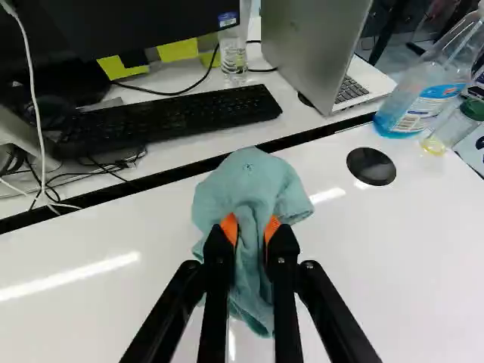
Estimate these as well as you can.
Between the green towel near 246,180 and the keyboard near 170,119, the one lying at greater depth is the keyboard.
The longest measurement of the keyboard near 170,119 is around 43.4cm.
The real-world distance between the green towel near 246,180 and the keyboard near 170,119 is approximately 29.5cm.
